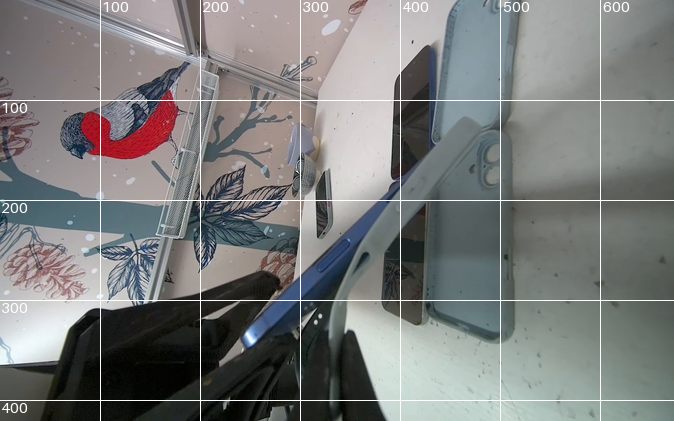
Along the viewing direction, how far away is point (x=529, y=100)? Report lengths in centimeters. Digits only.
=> 17.5
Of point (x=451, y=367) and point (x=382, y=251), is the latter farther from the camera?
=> no
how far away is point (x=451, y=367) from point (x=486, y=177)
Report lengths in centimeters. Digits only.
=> 14.9
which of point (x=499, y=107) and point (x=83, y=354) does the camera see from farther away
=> point (x=499, y=107)
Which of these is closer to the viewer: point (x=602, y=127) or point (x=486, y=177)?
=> point (x=602, y=127)
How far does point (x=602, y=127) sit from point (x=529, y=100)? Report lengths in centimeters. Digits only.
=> 5.2
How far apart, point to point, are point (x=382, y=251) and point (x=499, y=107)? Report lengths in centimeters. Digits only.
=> 16.7
